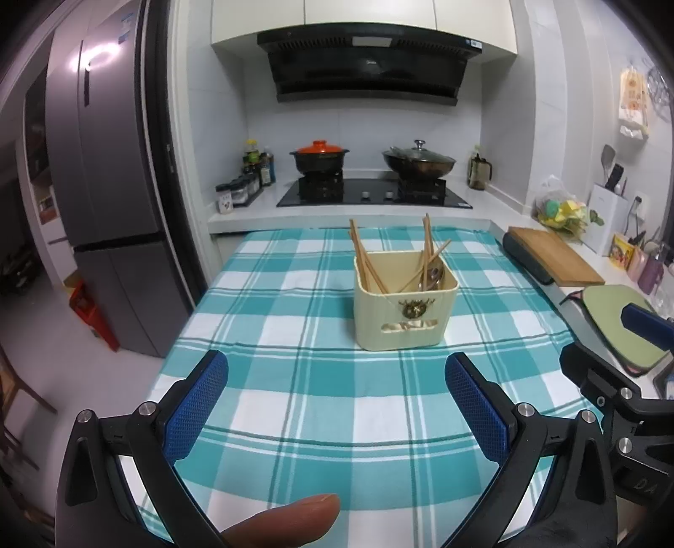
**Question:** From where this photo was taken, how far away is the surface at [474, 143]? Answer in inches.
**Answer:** about 44.6 inches

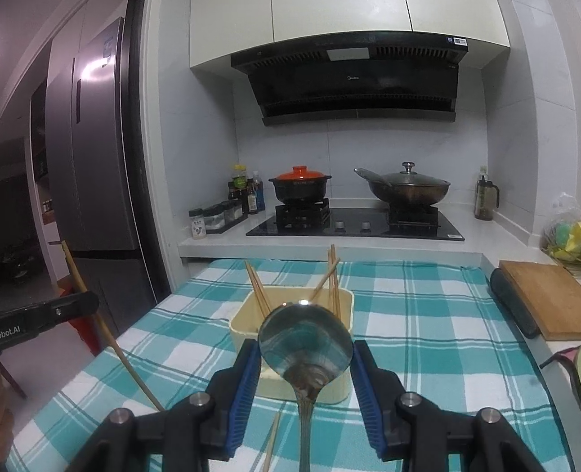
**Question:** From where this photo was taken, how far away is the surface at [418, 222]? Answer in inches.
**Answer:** about 36.0 inches

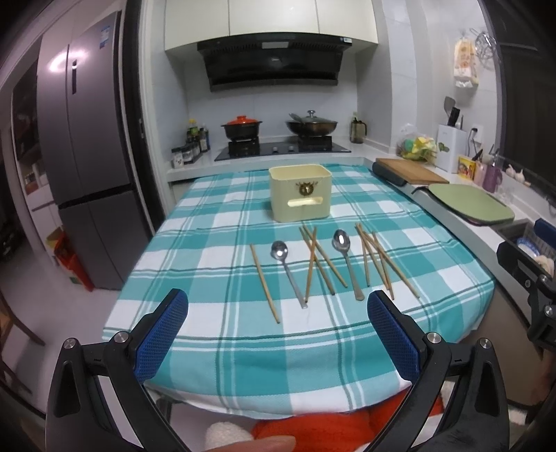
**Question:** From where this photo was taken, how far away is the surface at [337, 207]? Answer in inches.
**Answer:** about 25.4 inches

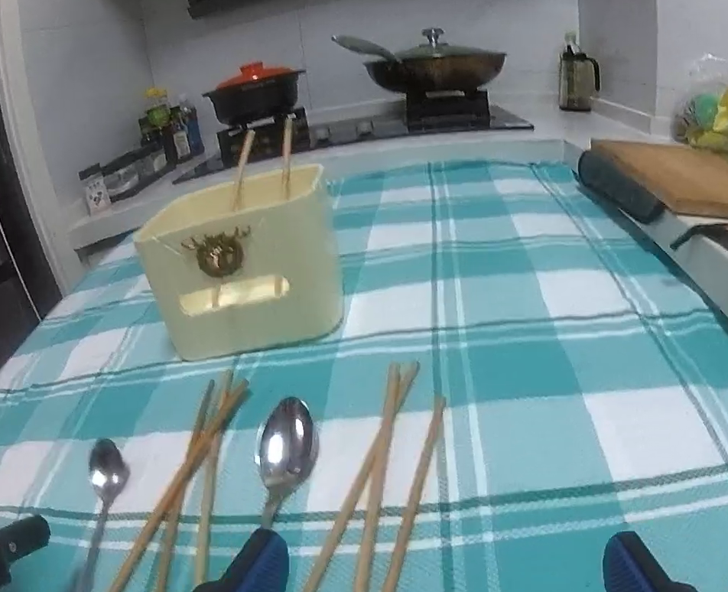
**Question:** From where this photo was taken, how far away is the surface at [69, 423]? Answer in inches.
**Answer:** about 14.6 inches

